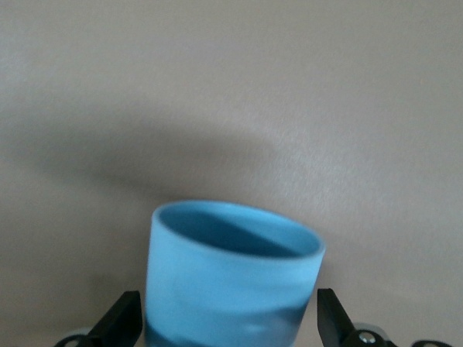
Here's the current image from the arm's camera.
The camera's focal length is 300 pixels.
(1) For alignment with the cup, how much vertical motion in the tool frame does the gripper need? Measure in meters. Tell me briefly.
Solution: It's 0.038 metres up.
(2) How far back from the lens is the cup? Measure in meters. Tell me briefly.
Solution: Close to 0.106 metres.
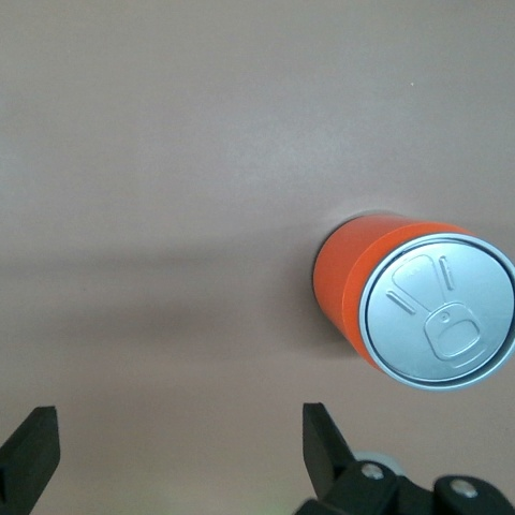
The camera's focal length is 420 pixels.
(3) How far back from the lens is the can at (426, 299)? Measure in meters. Tell me briefly.
Solution: Close to 0.415 metres.
